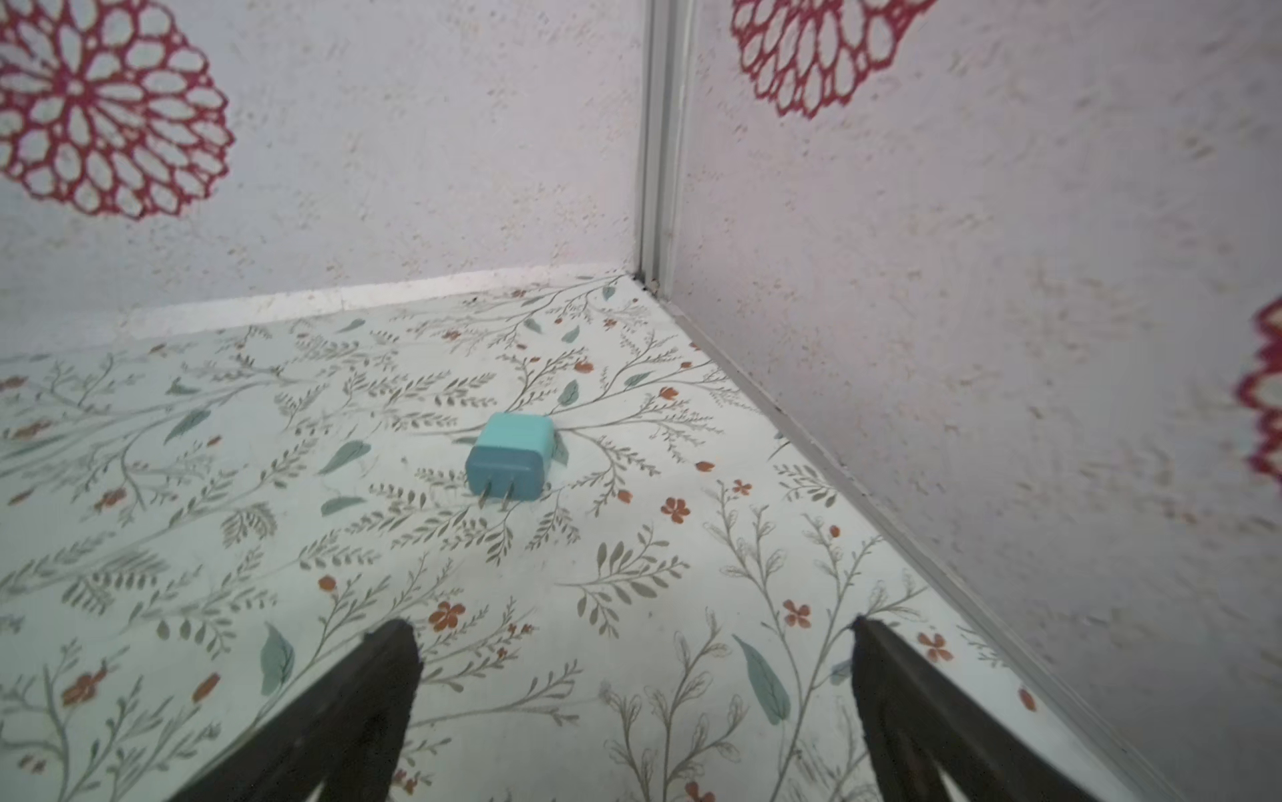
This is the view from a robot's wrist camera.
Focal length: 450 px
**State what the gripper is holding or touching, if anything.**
Nothing

**The teal plug adapter near (512, 456) — how wide is it in reality (mm)?**
about 45 mm

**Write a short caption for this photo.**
Teal plug adapter on a floral surface

**How far back from the lens is the teal plug adapter near (512, 456) (mm)?**
about 254 mm

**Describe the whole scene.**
A small teal plug adapter with two metal prongs lies on a white surface printed with leafy branches and small reddish flowers. Pale, speckled panels with red flower-like patterns stand behind it and to the right, meeting at a corner. Two dark, blurry gripper fingers reach in from the bottom edge.

